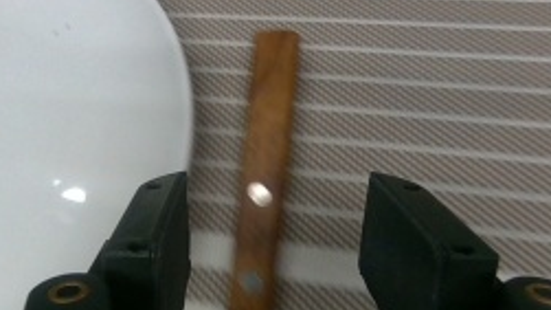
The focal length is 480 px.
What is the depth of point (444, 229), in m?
0.078
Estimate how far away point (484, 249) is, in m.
0.073
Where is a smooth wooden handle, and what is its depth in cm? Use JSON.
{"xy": [264, 176], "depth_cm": 15.5}
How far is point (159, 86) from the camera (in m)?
0.167
